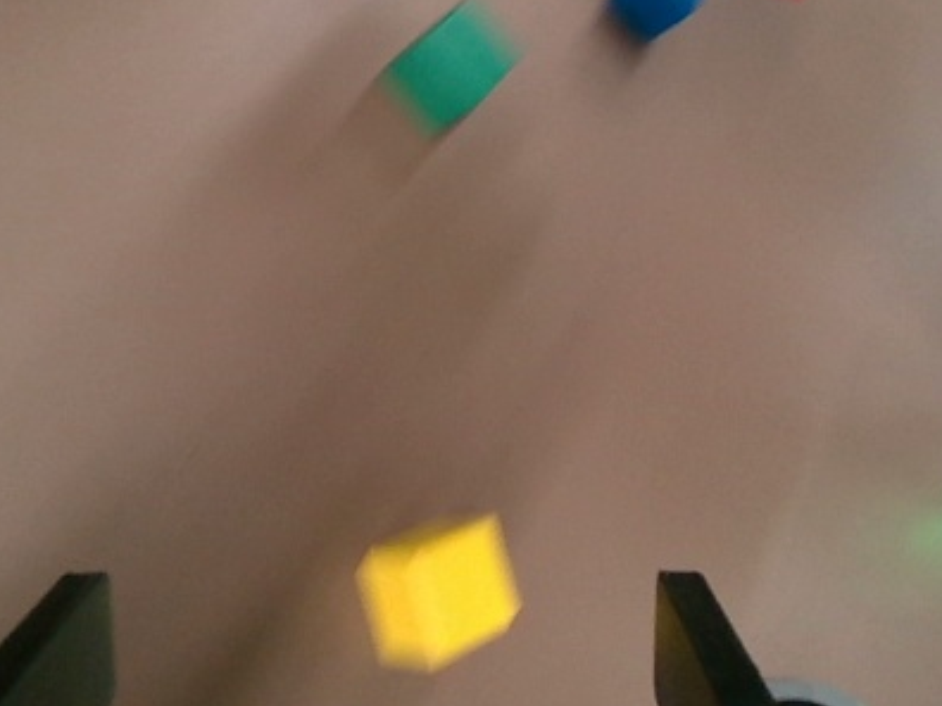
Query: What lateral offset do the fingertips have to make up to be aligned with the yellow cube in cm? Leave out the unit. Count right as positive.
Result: 0.7
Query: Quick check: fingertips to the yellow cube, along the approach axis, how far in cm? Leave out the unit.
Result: 24.8
